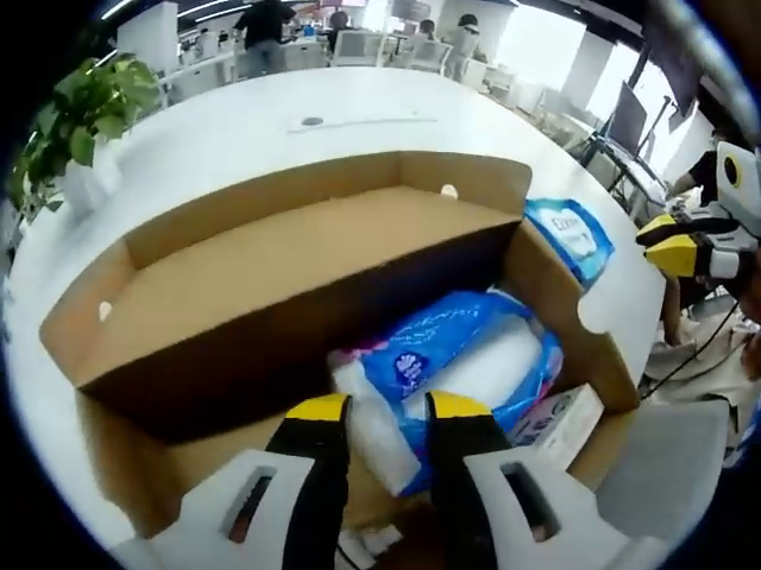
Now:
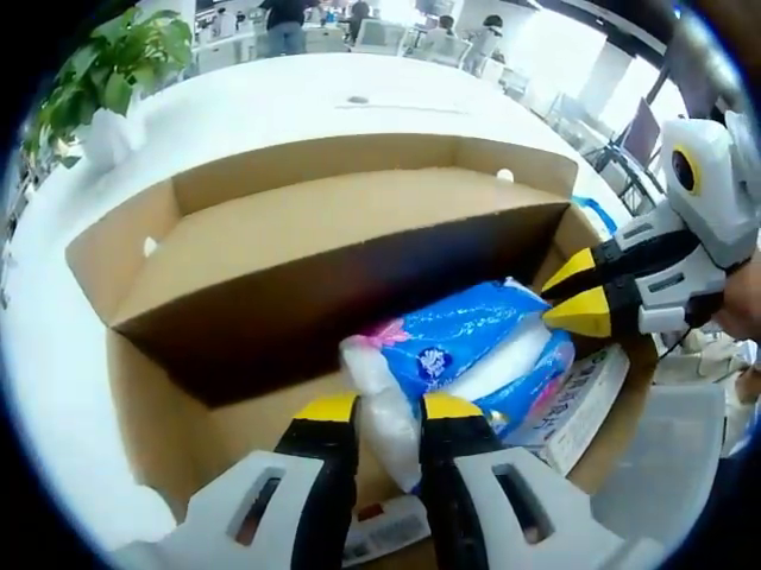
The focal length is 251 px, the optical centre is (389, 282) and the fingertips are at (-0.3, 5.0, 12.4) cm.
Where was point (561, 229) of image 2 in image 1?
[513, 247]
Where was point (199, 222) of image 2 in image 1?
[151, 279]
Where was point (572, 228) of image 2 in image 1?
[524, 246]
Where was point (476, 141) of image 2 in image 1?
[416, 155]
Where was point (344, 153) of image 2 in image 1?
[282, 189]
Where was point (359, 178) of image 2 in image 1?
[300, 213]
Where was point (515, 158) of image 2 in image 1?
[458, 171]
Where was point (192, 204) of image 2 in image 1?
[144, 259]
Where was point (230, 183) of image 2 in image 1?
[175, 235]
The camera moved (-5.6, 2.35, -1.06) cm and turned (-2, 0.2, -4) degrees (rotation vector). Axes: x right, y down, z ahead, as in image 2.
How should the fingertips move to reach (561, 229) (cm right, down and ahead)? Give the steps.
Same point in image 1: (513, 247)
Lens distortion: too large to triangulate
Depth by eye: about 16.7 cm
Right of the camera: about 14.1 cm
Down from the camera: about -4.3 cm
From the fingertips = (right, down, depth) - fingertips = (14.1, -4.3, 16.7) - (-0.3, 5.0, 12.4) = (14.4, -9.3, 4.3) cm
Between the fingers? no
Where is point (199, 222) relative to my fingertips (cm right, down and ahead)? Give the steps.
Same point in image 1: (151, 279)
Lens distortion: too large to triangulate
Depth by eye: about 13.4 cm
Right of the camera: about -13.3 cm
Down from the camera: about -4.2 cm
From the fingertips = (right, down, depth) - fingertips = (-13.3, -4.2, 13.4) - (-0.3, 5.0, 12.4) = (-13.0, -9.2, 1.0) cm
Between the fingers? no
